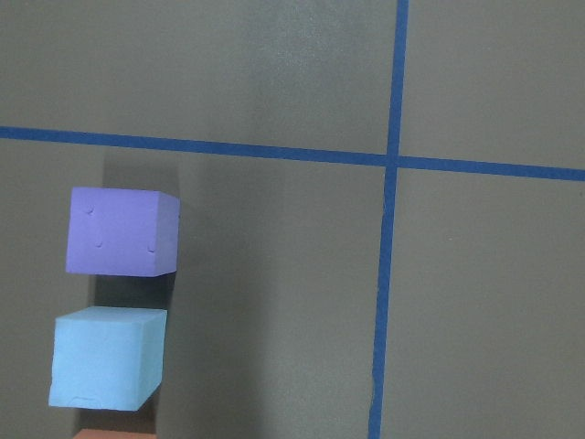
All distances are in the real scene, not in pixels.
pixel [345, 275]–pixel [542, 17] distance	28.4 cm
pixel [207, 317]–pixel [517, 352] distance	26.2 cm
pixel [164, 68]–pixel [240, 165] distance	10.6 cm
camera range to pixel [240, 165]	35.7 cm
